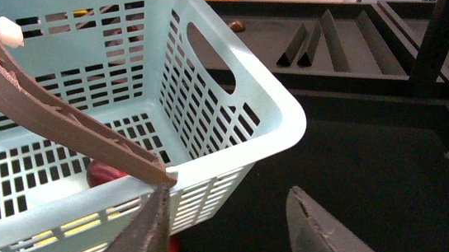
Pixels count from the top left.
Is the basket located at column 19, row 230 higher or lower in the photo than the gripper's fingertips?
The basket located at column 19, row 230 is lower in the photo.
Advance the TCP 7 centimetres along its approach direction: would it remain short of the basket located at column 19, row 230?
nope
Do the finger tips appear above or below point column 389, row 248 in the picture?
In the picture, the finger tips are above point column 389, row 248.
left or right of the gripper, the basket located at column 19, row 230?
My answer: left.
